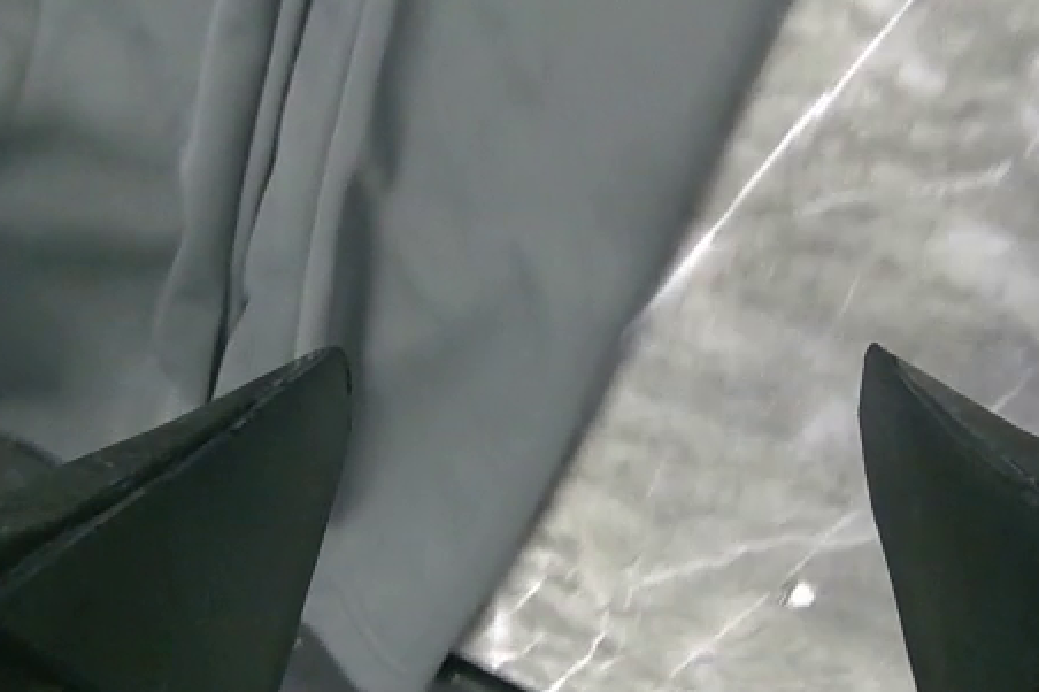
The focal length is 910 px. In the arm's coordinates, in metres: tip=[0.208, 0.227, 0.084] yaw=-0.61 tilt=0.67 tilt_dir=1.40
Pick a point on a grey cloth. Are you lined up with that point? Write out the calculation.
Grey cloth: pixel (375, 19)
Where the gripper would land if lowered vertically: (713, 258)
Gap right in the image: about -0.087 m
Gap up in the image: about 0.055 m
Image right, in the arm's axes = (cos(yaw), sin(yaw)) = (cos(-0.61), sin(-0.61)) = (0.820, -0.573)
Image up, in the arm's axes = (-sin(yaw), cos(yaw)) = (0.573, 0.820)
Move = gap right * image right + gap up * image up = -0.087 * (0.820, -0.573) + 0.055 * (0.573, 0.820) = (-0.040, 0.095) m
New position = tip + move = (0.208, 0.227) + (-0.040, 0.095) = (0.168, 0.322) m
Length of the move = sqrt((-0.040)^2 + 0.095^2) = 0.103 m
Lined up (within 0.02 m)? 0.103 >= 0.02, so no
